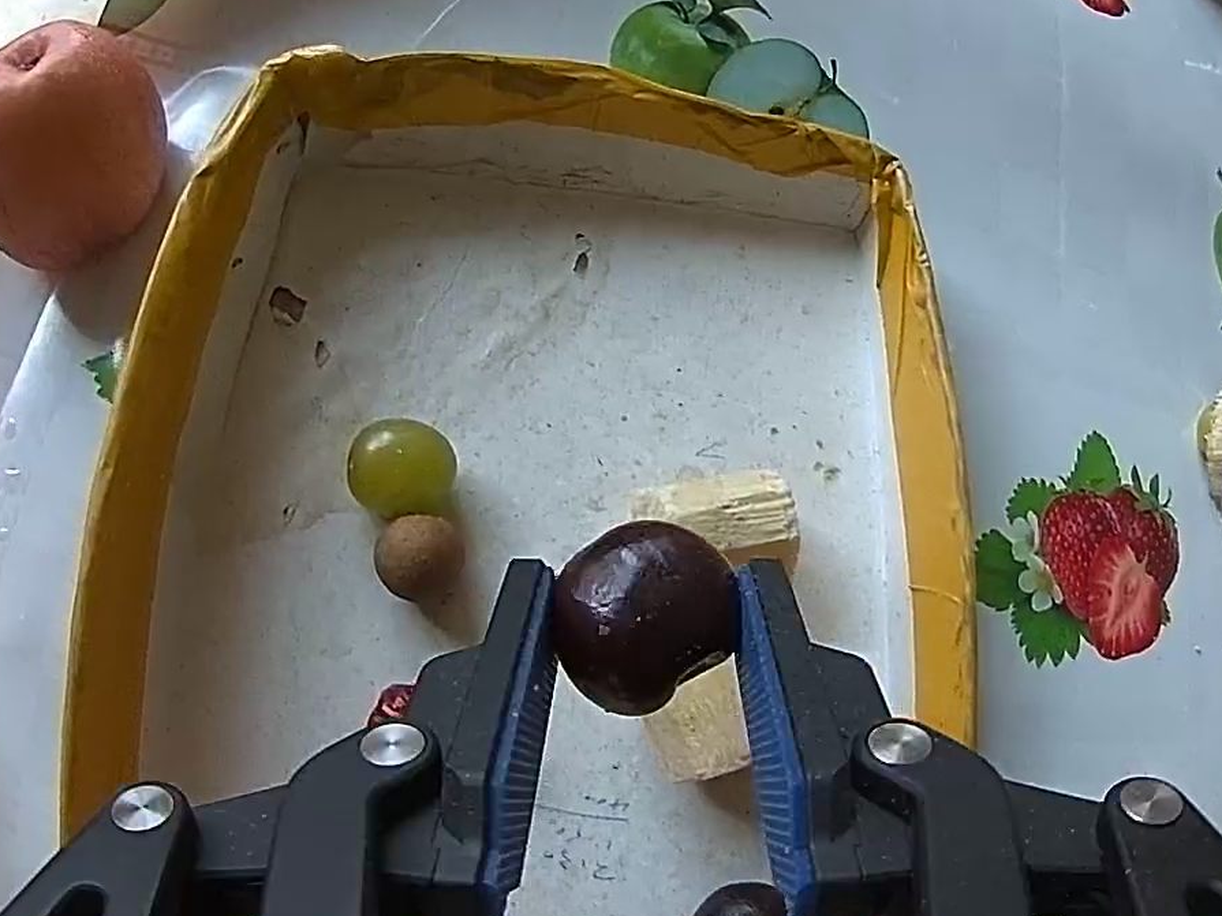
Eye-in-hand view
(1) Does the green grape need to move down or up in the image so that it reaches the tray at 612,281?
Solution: up
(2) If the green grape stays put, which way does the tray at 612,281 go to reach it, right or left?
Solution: left
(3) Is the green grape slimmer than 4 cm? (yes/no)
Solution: yes
